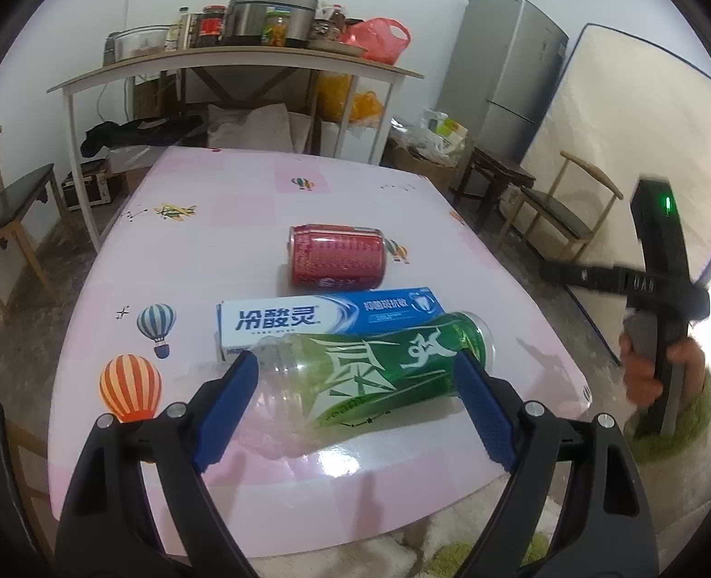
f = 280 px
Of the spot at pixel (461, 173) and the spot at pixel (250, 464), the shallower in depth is the spot at pixel (250, 464).
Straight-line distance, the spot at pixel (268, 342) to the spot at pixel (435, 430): 15.0 cm.
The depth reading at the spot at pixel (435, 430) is 20.3 cm.
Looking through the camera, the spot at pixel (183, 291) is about 24.3 cm away.
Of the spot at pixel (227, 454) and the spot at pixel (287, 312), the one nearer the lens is the spot at pixel (227, 454).
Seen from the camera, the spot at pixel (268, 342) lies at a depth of 16.5 cm.
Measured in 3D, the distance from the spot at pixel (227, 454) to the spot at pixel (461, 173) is 205.4 cm.
